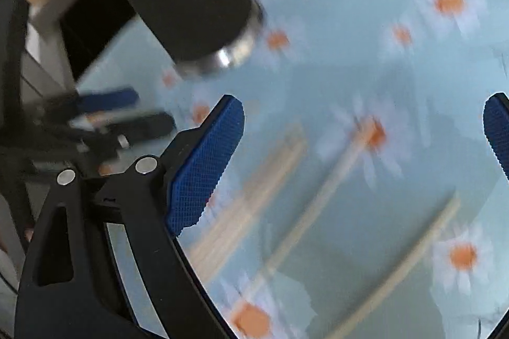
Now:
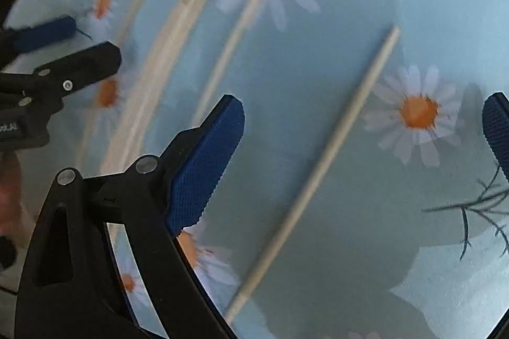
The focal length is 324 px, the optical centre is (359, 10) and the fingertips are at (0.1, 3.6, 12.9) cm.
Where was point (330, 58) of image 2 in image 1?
[405, 213]
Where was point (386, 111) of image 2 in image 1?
[441, 255]
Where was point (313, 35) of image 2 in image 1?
[395, 194]
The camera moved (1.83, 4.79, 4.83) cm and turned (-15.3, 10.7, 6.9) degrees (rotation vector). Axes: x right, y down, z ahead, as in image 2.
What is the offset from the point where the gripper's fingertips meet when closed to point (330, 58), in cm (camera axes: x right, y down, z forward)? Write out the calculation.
Match in image 1: (405, 213)
Lens distortion: too large to triangulate
Estimated depth ≈ 14.1 cm
Right of the camera = (x - centre x) · depth / focal length = (330 - 359) · 14.1 / 324 = -1.3 cm
Down from the camera = (y - centre y) · depth / focal length = (58 - 10) · 14.1 / 324 = 2.1 cm
From the fingertips = (right, down, depth) - fingertips = (-1.3, 2.1, 14.1) - (0.1, 3.6, 12.9) = (-1.4, -1.5, 1.2) cm
Is that point where the fingertips would close? no
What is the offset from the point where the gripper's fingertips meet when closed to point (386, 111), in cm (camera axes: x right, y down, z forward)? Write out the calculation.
Match in image 1: (441, 255)
Lens distortion: too large to triangulate
Estimated depth ≈ 12.6 cm
Right of the camera ≈ 1.1 cm
Down from the camera ≈ 4.1 cm
From the fingertips = (right, down, depth) - fingertips = (1.1, 4.1, 12.6) - (0.1, 3.6, 12.9) = (1.0, 0.5, -0.3) cm
Is that point where the fingertips would close? yes
